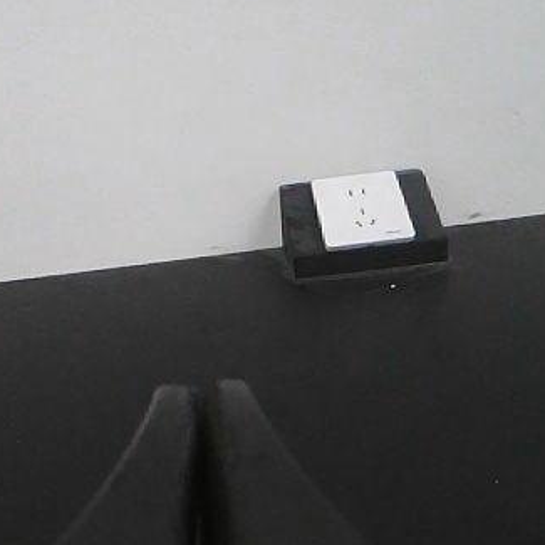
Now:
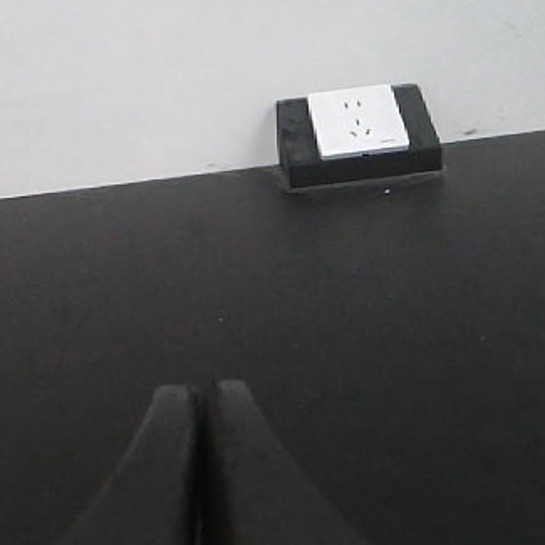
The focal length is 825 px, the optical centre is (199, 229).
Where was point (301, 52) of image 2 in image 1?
[304, 137]
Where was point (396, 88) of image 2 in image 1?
[400, 174]
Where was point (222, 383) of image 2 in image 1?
on the gripper
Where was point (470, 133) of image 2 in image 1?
[475, 216]
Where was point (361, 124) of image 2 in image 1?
[366, 214]
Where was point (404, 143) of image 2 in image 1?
[410, 234]
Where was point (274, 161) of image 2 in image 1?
[277, 244]
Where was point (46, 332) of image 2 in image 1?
[48, 456]
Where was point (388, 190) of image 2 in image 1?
[394, 284]
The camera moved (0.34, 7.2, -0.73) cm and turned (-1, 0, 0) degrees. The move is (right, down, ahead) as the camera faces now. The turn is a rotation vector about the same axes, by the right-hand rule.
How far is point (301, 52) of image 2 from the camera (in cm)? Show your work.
Match in image 1: (304, 137)
Lens distortion: small
Corrected for the turn = (304, 137) rotated by (1, 0, 0) degrees = (304, 122)
Parallax in y = 122 - 52 = 70 px
Pixels from centre = 122 - 229 = -107 px
Depth = (focal length * move down - pixels from centre * move ahead) / parallax = (825 * 7.2 - (-107) * (-0.73)) / 70 = (5940 - 78.11) / 70 = 5861.89 / 70 = 83.7 cm
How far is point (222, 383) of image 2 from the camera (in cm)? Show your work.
Match in image 1: it moves with the camera, so can't triangulate
Depth: about 48.1 cm
